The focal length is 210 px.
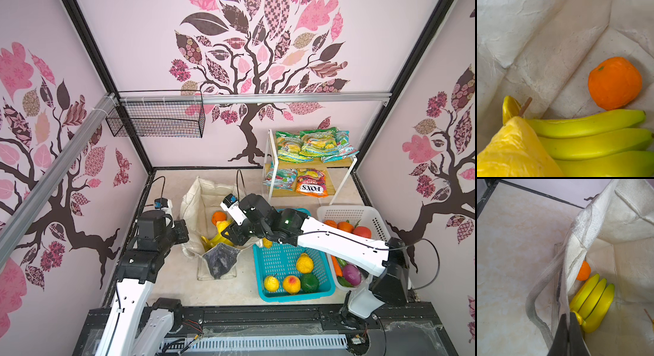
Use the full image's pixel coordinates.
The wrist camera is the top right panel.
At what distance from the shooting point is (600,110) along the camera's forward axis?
34.0 cm

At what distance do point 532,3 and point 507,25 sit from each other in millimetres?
30

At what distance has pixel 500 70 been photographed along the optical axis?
23.3cm

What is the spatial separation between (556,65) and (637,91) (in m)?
0.112

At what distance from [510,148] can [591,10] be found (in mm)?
250

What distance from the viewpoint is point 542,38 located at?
26.2cm

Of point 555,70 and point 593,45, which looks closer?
point 555,70

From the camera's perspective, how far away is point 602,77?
30.9 centimetres

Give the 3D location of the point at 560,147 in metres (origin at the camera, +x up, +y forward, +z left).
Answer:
(-0.072, 0.276, 0.008)

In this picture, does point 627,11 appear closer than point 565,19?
No

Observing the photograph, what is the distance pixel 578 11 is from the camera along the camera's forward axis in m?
0.281

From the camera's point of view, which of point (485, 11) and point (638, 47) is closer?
point (485, 11)

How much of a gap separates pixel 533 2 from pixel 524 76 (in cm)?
10.1

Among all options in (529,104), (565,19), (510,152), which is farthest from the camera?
(529,104)

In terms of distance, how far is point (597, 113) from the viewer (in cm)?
33.9

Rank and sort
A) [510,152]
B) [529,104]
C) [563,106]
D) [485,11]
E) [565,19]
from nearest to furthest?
[510,152] → [485,11] → [565,19] → [529,104] → [563,106]

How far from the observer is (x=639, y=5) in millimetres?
284

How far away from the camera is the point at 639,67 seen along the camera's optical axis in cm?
34.5

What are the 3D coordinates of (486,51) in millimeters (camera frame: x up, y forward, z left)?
(37, 212, 83)

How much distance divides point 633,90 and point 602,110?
54 mm

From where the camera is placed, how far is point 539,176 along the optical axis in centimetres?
8.1

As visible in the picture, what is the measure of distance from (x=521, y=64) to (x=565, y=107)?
0.366 feet

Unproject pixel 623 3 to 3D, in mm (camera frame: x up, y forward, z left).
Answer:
(100, 301, -68)
